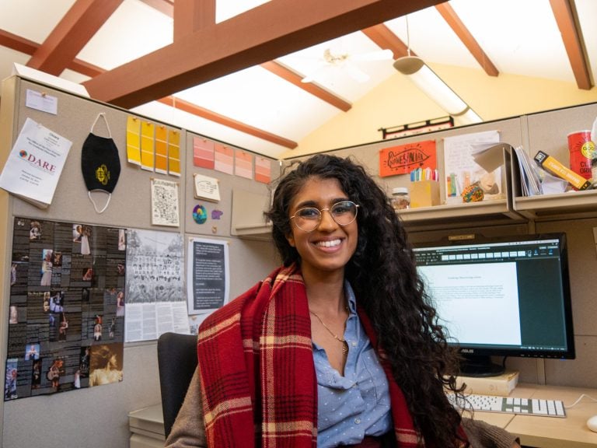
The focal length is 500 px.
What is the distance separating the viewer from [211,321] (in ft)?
3.45

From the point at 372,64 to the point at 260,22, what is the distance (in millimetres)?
4530

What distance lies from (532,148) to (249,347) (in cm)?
121

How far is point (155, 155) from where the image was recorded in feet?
5.41

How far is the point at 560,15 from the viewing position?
4.00 meters

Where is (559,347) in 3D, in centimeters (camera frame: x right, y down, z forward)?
(76, 36, 144)

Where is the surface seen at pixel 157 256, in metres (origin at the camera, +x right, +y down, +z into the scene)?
(-0.46, 0.10, 1.61)

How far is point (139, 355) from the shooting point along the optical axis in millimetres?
1522

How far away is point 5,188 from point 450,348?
122cm

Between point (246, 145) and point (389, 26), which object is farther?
point (246, 145)

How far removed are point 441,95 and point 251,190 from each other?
284cm

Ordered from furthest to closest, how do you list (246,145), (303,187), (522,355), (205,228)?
(246,145) > (205,228) > (522,355) > (303,187)

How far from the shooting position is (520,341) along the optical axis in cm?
150

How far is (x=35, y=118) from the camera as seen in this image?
4.41ft

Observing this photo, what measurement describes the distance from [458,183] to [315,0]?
3.41 feet

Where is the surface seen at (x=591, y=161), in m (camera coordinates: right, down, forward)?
(0.86, -0.18, 1.46)

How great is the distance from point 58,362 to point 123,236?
1.31 ft

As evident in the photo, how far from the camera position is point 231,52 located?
95.3 inches

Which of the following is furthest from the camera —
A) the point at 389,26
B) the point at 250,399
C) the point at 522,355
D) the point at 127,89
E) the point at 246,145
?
the point at 246,145

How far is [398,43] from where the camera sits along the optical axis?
19.5 ft

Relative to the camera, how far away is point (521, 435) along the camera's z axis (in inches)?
43.5

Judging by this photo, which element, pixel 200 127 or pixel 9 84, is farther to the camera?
pixel 200 127
